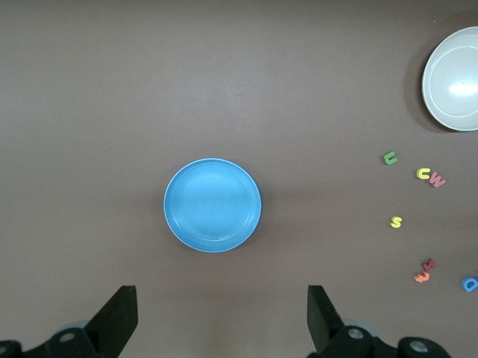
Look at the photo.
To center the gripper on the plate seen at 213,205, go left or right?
left
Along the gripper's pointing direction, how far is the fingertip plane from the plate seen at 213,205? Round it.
approximately 17in
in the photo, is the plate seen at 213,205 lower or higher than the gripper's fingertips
higher
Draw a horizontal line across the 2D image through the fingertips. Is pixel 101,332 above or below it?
below
